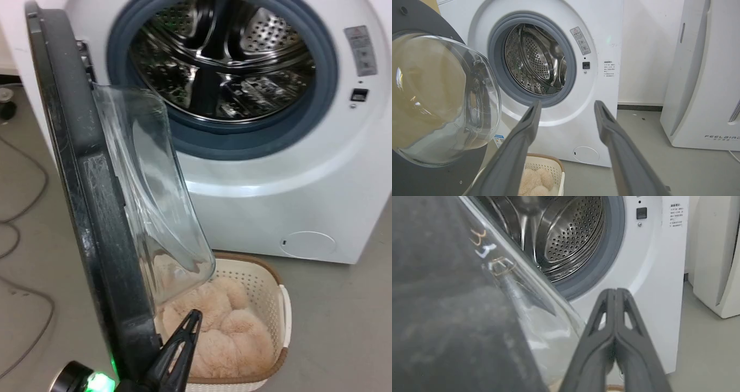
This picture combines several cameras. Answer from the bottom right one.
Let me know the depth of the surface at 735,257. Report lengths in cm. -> Approximately 74.6 centimetres.
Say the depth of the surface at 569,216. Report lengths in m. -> 0.817 metres or so.
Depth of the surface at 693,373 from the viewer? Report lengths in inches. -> Looks like 28.0 inches.
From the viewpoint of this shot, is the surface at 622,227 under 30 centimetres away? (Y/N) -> N
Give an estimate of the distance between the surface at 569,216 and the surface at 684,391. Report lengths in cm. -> Estimated: 62.0 centimetres.
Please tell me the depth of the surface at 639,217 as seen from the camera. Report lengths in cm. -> 48.5 centimetres or so.
